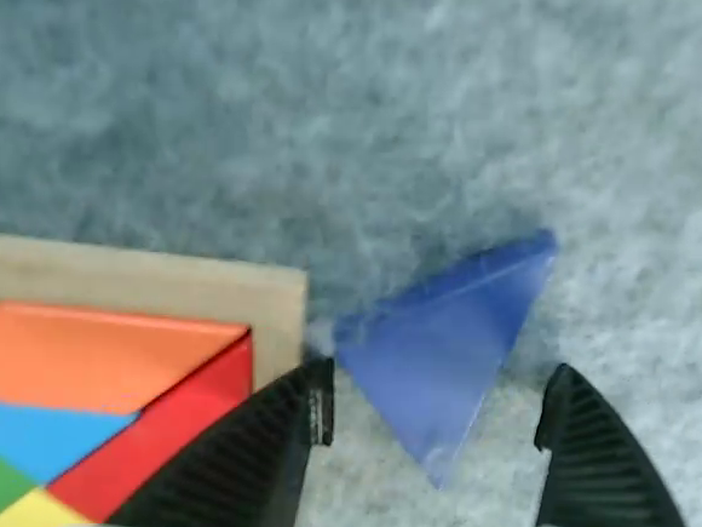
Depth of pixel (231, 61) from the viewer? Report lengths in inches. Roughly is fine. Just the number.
4

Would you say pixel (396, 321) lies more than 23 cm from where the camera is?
nope

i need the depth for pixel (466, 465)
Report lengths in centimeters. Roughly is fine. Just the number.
13

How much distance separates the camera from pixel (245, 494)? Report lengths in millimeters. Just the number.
85

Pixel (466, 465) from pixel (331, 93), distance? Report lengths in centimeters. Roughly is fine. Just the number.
9

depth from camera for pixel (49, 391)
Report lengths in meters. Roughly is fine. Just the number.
0.12

